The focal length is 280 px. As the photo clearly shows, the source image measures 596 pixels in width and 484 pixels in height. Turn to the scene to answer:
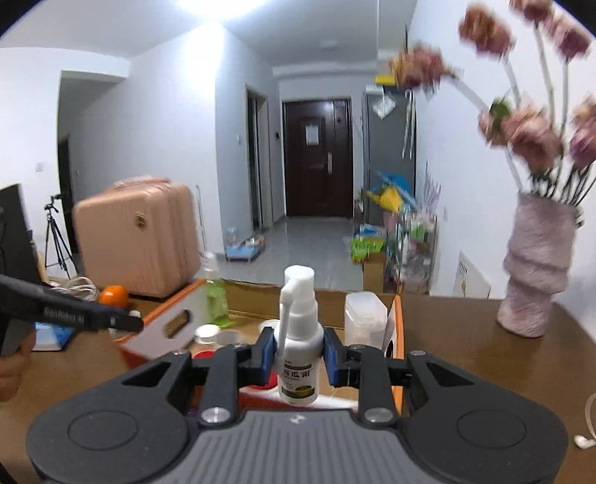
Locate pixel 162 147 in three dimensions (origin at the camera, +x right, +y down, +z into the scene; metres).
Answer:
(-1.517, -1.347, 2.593)

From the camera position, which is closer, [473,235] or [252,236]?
[473,235]

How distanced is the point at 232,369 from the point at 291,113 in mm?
4944

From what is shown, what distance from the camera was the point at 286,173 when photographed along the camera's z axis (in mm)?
4629

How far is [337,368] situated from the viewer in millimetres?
93

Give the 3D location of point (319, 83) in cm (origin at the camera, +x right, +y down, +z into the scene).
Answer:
(33.5, -310.3, 387.8)

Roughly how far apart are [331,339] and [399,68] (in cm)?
29.9

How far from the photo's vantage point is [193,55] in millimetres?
2141

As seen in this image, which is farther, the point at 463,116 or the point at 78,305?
the point at 463,116

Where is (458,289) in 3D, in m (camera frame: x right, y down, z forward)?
(0.810, 0.106, 1.242)

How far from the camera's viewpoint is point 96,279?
55.4cm

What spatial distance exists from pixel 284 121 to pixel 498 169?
13.855 ft

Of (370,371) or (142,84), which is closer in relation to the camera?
(370,371)

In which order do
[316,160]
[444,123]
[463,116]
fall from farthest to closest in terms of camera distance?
[316,160] → [444,123] → [463,116]

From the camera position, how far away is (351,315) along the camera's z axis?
0.343 m

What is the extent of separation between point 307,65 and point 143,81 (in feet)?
8.348

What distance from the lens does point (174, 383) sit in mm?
67

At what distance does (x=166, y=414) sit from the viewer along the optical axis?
0.052 metres

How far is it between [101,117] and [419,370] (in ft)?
13.938

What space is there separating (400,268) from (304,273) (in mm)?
2011

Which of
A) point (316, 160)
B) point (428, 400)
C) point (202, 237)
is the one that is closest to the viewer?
point (428, 400)

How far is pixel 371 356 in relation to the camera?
0.092 meters

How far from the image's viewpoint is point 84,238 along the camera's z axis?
0.515m
